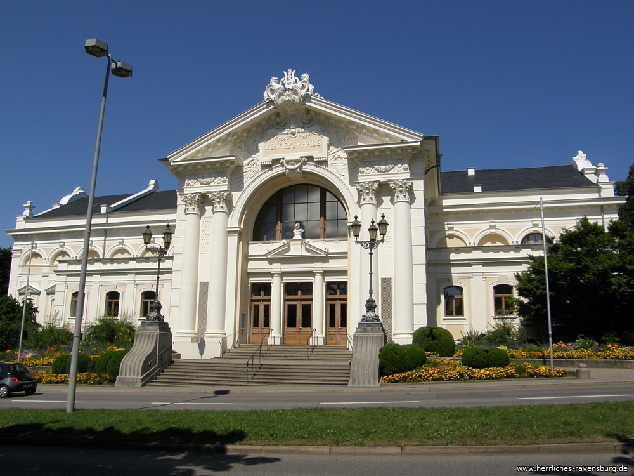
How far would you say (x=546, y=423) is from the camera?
9.75m

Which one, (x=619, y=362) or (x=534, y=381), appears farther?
(x=619, y=362)

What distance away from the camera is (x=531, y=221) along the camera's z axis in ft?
129

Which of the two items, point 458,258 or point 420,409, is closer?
point 420,409

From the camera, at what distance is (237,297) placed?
3130 centimetres

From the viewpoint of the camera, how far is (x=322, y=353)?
28.0 metres

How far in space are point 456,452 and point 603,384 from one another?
12.1 m

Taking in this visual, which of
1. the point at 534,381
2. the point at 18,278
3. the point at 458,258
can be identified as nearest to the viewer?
the point at 534,381

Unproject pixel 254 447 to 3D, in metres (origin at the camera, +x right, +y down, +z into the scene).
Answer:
(-1.03, 3.45, 9.08)

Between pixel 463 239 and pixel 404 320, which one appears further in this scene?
pixel 463 239

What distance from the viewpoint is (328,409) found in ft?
42.7

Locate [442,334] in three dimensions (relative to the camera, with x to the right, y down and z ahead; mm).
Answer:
(5984, 4621, 26375)

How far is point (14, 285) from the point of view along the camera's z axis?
162 ft

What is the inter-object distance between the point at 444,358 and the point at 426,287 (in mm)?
5522

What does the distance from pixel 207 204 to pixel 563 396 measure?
901 inches

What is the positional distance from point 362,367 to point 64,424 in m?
12.6

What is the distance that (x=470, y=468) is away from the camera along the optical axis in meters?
7.98

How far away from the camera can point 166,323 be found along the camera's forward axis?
85.7 ft

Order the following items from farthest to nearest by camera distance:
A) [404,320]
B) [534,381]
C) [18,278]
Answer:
[18,278], [404,320], [534,381]

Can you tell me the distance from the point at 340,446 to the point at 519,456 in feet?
9.14

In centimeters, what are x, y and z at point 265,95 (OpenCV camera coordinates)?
(-302, -833, 3228)

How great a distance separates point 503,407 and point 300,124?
2312cm

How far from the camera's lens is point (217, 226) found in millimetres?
31641
